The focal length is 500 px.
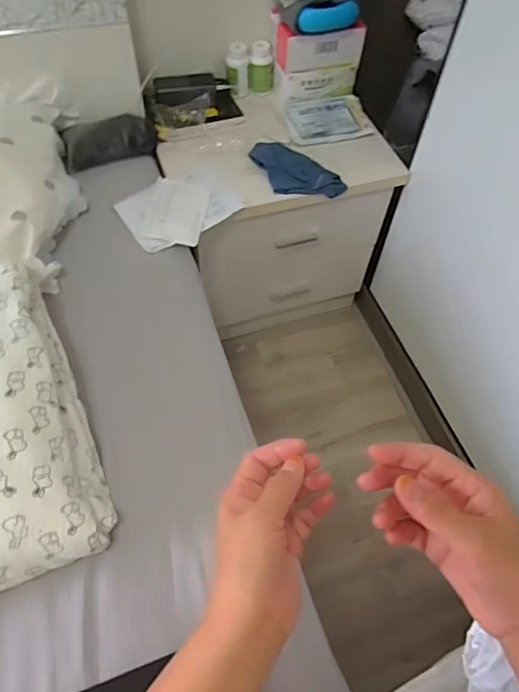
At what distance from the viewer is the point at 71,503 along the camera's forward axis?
1.798 feet

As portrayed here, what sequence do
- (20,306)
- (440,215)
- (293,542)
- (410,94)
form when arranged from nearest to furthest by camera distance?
(293,542), (20,306), (440,215), (410,94)

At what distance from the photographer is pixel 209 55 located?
108.2cm

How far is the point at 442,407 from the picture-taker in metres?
1.149

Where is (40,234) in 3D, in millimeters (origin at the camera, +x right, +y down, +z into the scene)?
(-347, -176, 786)

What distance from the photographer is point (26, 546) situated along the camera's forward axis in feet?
1.713

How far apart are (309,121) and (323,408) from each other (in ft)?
2.252

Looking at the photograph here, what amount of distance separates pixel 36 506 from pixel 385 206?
894mm

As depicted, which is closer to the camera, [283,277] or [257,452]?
[257,452]

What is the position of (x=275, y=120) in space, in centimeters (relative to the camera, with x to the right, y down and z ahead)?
(3.5, -48.8, 107.3)

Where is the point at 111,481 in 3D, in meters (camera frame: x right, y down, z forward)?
(-0.190, 0.175, 0.639)

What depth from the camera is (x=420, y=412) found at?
4.006 ft

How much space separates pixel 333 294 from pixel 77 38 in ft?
2.574

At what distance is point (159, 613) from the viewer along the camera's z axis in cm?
57.5

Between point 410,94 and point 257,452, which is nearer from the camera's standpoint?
point 257,452

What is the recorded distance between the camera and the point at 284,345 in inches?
53.85

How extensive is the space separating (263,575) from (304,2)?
1.042 meters

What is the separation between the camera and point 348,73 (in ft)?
3.584

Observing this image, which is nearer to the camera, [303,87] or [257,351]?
[303,87]

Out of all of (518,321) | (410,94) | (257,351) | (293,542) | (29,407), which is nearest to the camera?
(293,542)

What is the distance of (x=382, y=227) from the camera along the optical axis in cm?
114.0

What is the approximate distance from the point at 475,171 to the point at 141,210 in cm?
61.6

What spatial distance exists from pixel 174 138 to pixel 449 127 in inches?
20.95
